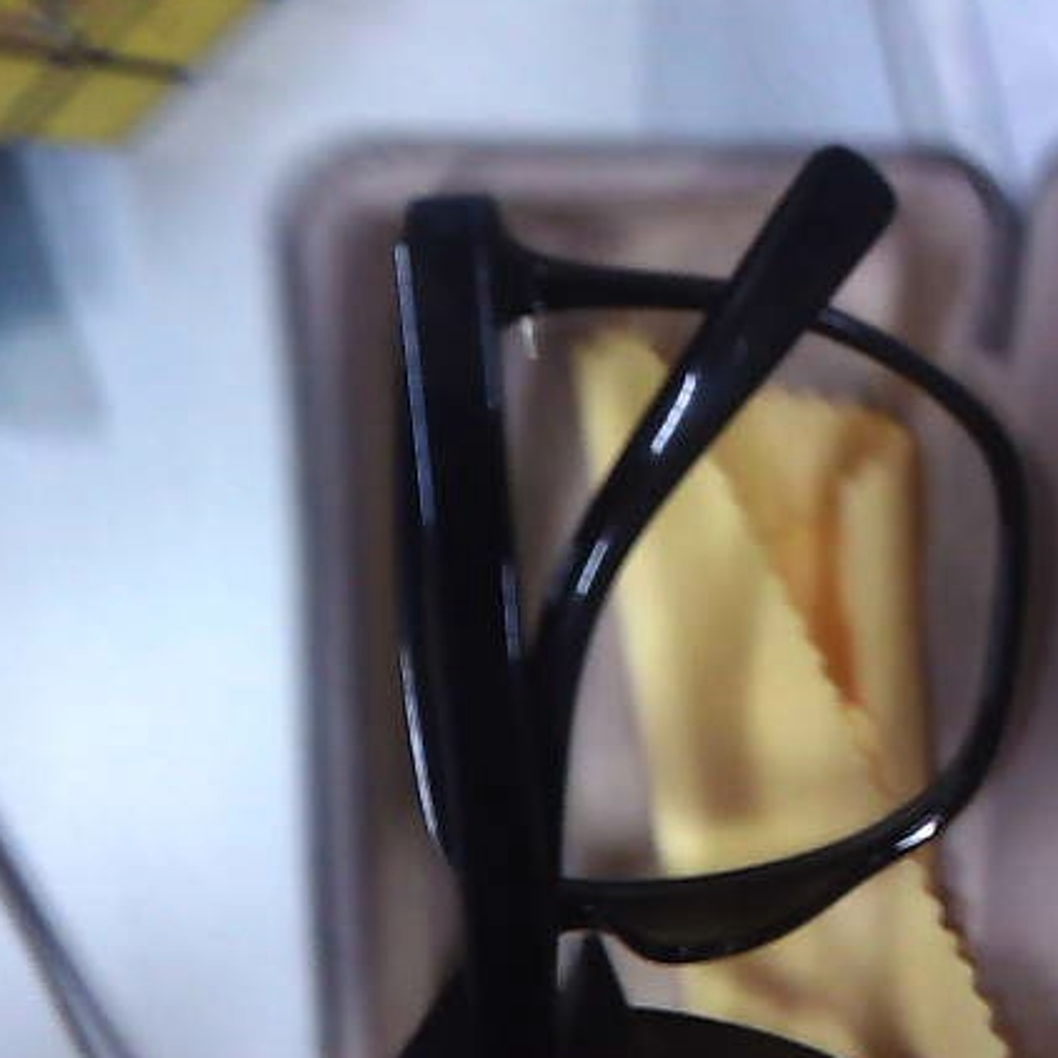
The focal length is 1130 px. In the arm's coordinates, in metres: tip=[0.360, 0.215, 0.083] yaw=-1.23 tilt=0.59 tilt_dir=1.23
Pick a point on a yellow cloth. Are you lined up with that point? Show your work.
Yellow cloth: pixel (766, 656)
Going straight down, the gripper lands at: (622, 867)
Gap right in the picture ≈ 0.011 m
Gap up in the picture ≈ 0.021 m
Picture right, in the arm's axes = (cos(yaw), sin(yaw)) = (cos(-1.23), sin(-1.23)) = (0.334, -0.942)
Picture up, in the arm's axes = (-sin(yaw), cos(yaw)) = (0.942, 0.334)
Move = gap right · picture right + gap up · picture up = 0.011 · (0.334, -0.942) + 0.021 · (0.942, 0.334) = (0.023, -0.003) m
Goal = tip + move = (0.360, 0.215) + (0.023, -0.003) = (0.383, 0.212) m
Length of the move = √(0.023² + (-0.003)²) = 0.023 m
Lined up (within 0.02 m)? 0.023 ≥ 0.02, so no
